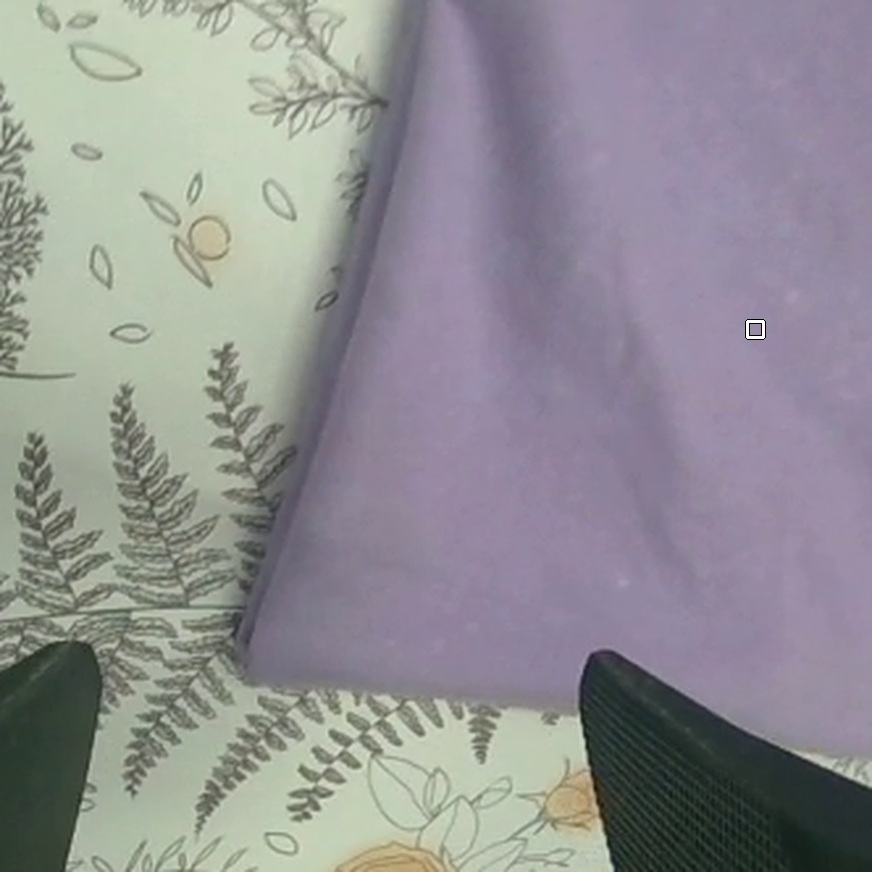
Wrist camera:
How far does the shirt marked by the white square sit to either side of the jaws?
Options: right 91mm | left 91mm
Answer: right 91mm
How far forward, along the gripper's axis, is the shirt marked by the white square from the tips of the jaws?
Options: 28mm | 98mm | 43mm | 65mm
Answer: 98mm
